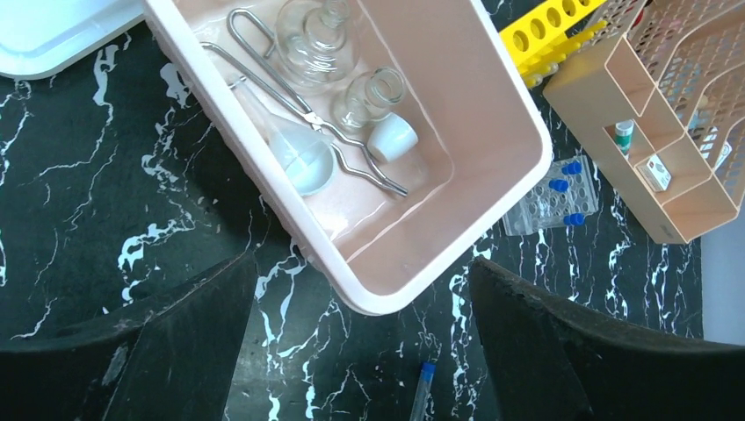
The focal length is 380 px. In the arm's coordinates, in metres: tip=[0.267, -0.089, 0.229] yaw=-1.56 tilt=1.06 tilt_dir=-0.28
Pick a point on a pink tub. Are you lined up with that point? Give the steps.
Pink tub: pixel (381, 240)
Going straight down, the gripper lands at: (258, 259)
Error right in the image: about 0.099 m
Error up in the image: about 0.016 m
Image right, in the arm's axes = (cos(yaw), sin(yaw)) = (cos(-1.56), sin(-1.56)) = (0.011, -1.000)
Image up, in the arm's axes = (-sin(yaw), cos(yaw)) = (1.000, 0.011)
Move = error right * image right + error up * image up = 0.099 * (0.011, -1.000) + 0.016 * (1.000, 0.011) = (0.017, -0.099) m
Goal = tip + move = (0.267, -0.089) + (0.017, -0.099) = (0.284, -0.188) m
Length of the move = sqrt(0.017^2 + (-0.099)^2) = 0.100 m
Lined up (within 0.02 m)? 0.100 >= 0.02, so no
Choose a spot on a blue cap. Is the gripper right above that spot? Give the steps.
Blue cap: pixel (560, 184)
Going straight down, the gripper lands at: (258, 259)
Error right in the image: about 0.289 m
Error up in the image: about 0.077 m
Image right, in the arm's axes = (cos(yaw), sin(yaw)) = (cos(-1.56), sin(-1.56)) = (0.011, -1.000)
Image up, in the arm's axes = (-sin(yaw), cos(yaw)) = (1.000, 0.011)
Move = error right * image right + error up * image up = 0.289 * (0.011, -1.000) + 0.077 * (1.000, 0.011) = (0.080, -0.288) m
Goal = tip + move = (0.267, -0.089) + (0.080, -0.288) = (0.347, -0.377) m
Length of the move = sqrt(0.080^2 + (-0.288)^2) = 0.299 m
Lined up (within 0.02 m)? 0.299 >= 0.02, so no
